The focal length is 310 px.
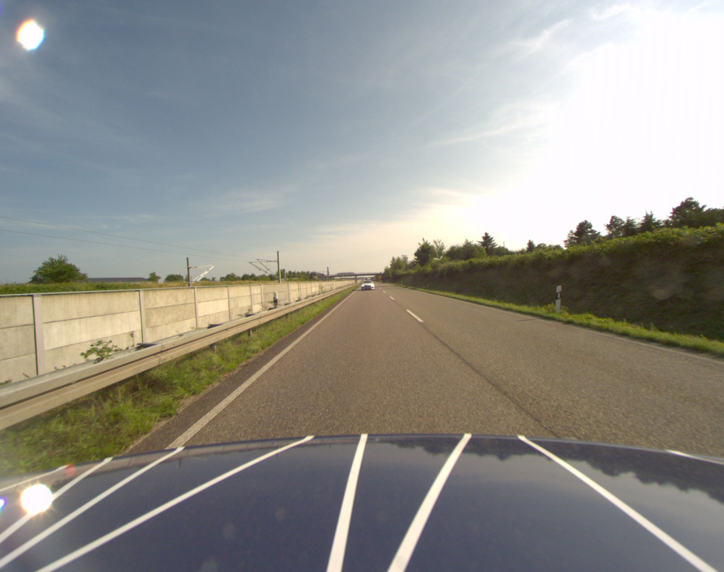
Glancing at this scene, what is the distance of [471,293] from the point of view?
26.0m

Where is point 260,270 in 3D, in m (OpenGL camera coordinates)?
(-13.63, 2.15, -41.15)

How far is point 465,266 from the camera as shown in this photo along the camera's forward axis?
118ft

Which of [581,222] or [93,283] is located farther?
[581,222]

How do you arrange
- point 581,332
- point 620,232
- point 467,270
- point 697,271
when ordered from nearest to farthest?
point 581,332 < point 697,271 < point 467,270 < point 620,232

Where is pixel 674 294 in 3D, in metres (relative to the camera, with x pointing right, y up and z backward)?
(10.18, -0.26, -9.86)

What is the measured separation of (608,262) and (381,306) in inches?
463

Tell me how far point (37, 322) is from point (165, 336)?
273 inches

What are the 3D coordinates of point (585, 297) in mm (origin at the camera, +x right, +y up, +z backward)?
(10012, -484, -13581)

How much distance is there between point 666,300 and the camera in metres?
9.92

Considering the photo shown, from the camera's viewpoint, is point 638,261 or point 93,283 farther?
point 93,283

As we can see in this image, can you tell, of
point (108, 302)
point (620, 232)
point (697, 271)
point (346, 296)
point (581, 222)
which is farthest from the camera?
point (581, 222)

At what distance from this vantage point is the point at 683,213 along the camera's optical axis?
53.0 metres

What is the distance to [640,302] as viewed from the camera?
1066 centimetres

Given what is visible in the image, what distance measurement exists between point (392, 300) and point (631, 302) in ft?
47.3

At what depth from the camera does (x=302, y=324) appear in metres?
10.9

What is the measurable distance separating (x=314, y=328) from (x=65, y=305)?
33.2ft

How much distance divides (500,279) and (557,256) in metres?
4.81

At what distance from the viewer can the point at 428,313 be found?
1428 centimetres

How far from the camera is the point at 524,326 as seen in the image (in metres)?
9.71

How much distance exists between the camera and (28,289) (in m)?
32.1

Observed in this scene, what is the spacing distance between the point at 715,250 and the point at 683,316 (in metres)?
3.40

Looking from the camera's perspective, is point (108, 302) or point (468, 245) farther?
point (468, 245)
